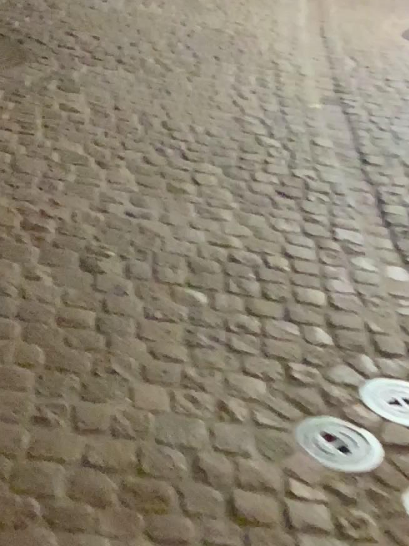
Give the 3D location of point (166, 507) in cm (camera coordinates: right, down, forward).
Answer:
(-7, 46, 192)

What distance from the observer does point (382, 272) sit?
10.2 feet

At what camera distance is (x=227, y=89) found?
4.55 metres

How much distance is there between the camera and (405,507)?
6.78 feet

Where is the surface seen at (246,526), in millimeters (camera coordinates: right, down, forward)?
(82, 493, 1916)

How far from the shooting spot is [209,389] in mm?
2321

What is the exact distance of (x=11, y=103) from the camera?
3.82m

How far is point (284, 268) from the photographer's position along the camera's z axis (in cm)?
300

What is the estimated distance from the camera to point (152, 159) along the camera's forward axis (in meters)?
3.60

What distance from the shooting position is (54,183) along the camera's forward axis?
3.22 metres

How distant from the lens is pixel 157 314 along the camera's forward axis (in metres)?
2.59
